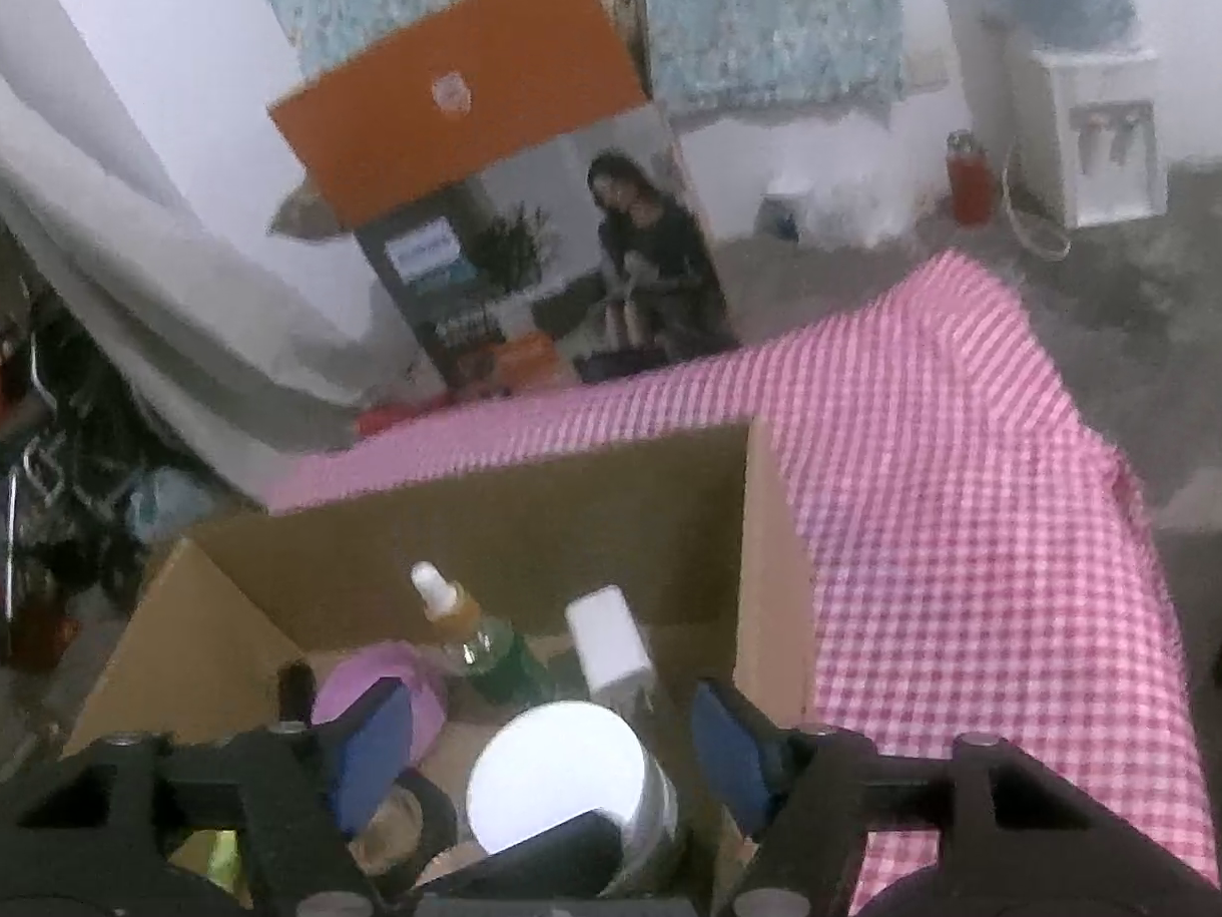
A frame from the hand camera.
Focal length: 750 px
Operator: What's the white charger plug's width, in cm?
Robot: 2.8 cm.
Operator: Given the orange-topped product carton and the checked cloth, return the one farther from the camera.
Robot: The orange-topped product carton.
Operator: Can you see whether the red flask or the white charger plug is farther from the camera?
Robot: The red flask.
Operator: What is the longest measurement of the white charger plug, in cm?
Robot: 5.7 cm.
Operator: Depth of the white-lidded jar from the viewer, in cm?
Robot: 18.8 cm.
